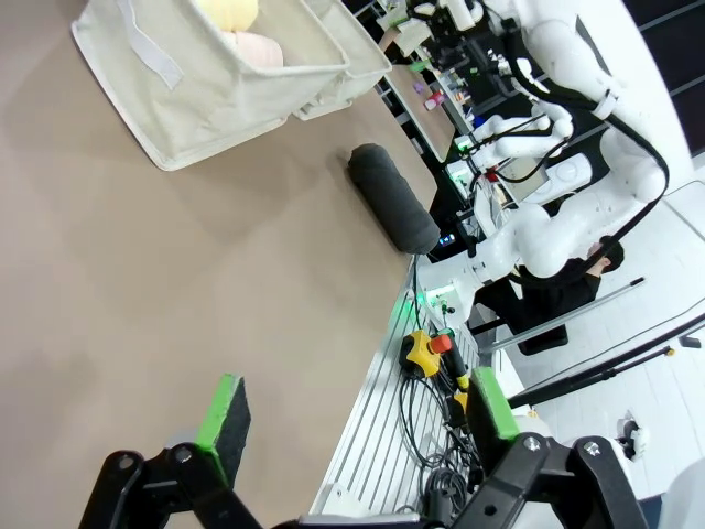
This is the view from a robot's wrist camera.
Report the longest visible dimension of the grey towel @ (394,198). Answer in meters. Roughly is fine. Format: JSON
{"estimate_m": 0.22}
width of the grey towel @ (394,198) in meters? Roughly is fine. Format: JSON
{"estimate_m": 0.08}
